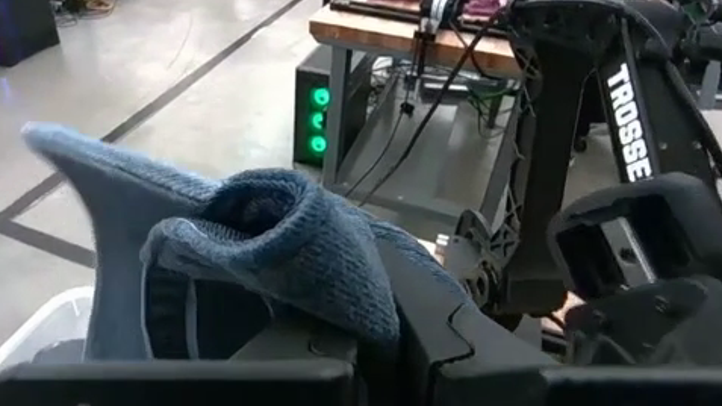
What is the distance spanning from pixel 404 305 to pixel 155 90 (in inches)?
115.23

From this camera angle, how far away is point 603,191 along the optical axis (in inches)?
8.11

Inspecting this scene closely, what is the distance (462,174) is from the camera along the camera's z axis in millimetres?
2087

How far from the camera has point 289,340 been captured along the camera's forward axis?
0.06 metres

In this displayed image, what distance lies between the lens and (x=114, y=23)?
3.33m

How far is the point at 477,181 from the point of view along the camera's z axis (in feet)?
6.81

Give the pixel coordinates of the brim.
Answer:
[80,176]

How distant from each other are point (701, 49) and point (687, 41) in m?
0.01

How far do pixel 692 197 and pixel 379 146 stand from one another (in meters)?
1.91

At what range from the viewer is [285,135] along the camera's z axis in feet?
7.96

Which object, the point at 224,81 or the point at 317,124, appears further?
the point at 224,81

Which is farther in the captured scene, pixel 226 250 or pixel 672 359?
pixel 672 359

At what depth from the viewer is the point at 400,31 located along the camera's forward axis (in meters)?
1.41

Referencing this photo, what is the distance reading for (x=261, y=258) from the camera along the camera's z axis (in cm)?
7.5

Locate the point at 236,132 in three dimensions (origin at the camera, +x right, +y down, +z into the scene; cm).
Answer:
(-62.4, -35.3, 240.1)

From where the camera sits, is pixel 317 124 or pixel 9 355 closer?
pixel 9 355

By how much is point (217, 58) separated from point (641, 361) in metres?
3.22

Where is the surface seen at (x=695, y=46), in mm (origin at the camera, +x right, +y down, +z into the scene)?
(218, -103, 329)
